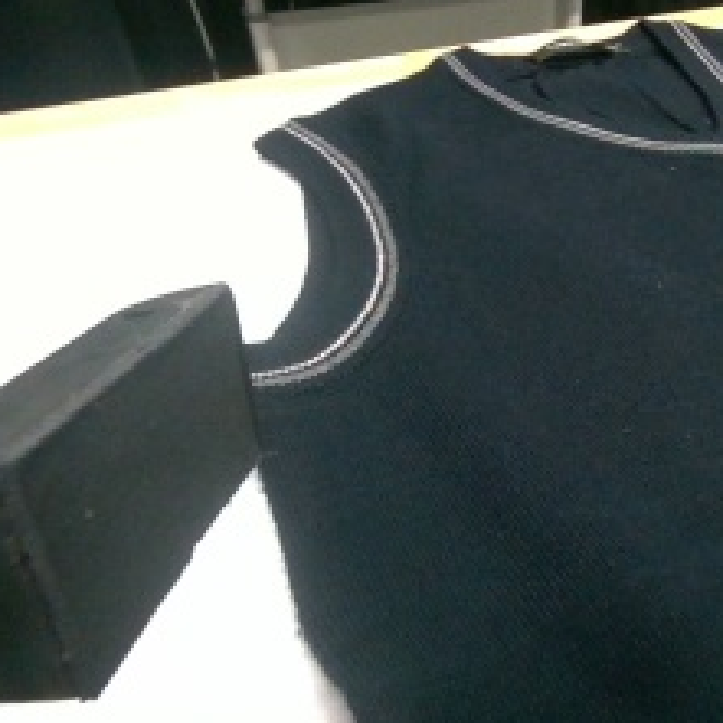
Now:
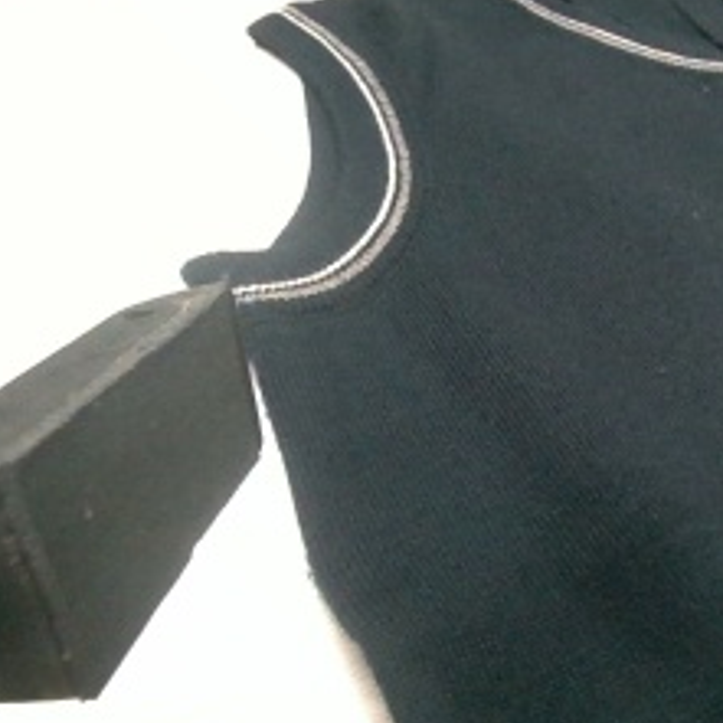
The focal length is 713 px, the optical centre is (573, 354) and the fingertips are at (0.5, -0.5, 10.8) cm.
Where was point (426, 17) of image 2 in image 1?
[415, 122]
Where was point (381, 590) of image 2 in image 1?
[362, 641]
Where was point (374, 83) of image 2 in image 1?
[366, 185]
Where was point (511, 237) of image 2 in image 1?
[489, 316]
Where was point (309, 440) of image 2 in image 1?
[300, 509]
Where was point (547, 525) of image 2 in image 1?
[517, 576]
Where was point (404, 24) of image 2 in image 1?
[394, 129]
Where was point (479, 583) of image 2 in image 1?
[452, 632]
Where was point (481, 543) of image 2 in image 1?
[456, 595]
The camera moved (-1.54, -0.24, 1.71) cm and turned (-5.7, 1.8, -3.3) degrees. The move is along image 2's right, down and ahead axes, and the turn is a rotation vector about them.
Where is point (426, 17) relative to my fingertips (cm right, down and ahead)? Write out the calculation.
Same point in image 1: (415, 122)
Lens distortion: small
Corrected for the turn = (415, 122) rotated by (5.7, -1.8, 3.3) degrees = (401, 29)
Shift in x = 401 - 426 = -25 px
Pixels from centre = 401 - 573 = -172 px
Depth = (focal length · move right - pixels from centre · move ahead) / shift = (713 · (-1.54) - (-172) · 1.71) / (-25) = (-1098.02 - (-294.12)) / (-25) = -803.9 / (-25) = 32.2 cm
Right of the camera = (x - centre x) · depth / focal length = (426 - 573) · 32.2 / 713 = -6.6 cm
Down from the camera = (y - centre y) · depth / focal length = (17 - 354) · 32.2 / 713 = -15.2 cm
Offset = (right, down, depth) - fingertips = (-6.6, -15.2, 32.2) - (0.5, -0.5, 10.8) = (-7.1, -14.7, 21.4) cm
If I closed now, would that point be between the fingertips? no
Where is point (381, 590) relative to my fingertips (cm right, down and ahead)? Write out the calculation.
Same point in image 1: (362, 641)
Lens distortion: small
Corrected for the turn = (362, 641) rotated by (5.7, -1.8, 3.3) degrees = (331, 551)
Shift in x = 331 - 381 = -50 px
Pixels from centre = 331 - 573 = -242 px
Depth = (focal length · move right - pixels from centre · move ahead) / shift = (713 · (-1.54) - (-242) · 1.71) / (-50) = (-1098.02 - (-413.82)) / (-50) = -684.2 / (-50) = 13.7 cm
Right of the camera = (x - centre x) · depth / focal length = (381 - 573) · 13.7 / 713 = -3.7 cm
Down from the camera = (y - centre y) · depth / focal length = (590 - 354) · 13.7 / 713 = 4.5 cm
Offset = (right, down, depth) - fingertips = (-3.7, 4.5, 13.7) - (0.5, -0.5, 10.8) = (-4.2, 5.0, 2.9) cm
If I closed now, would that point be between the fingertips? no
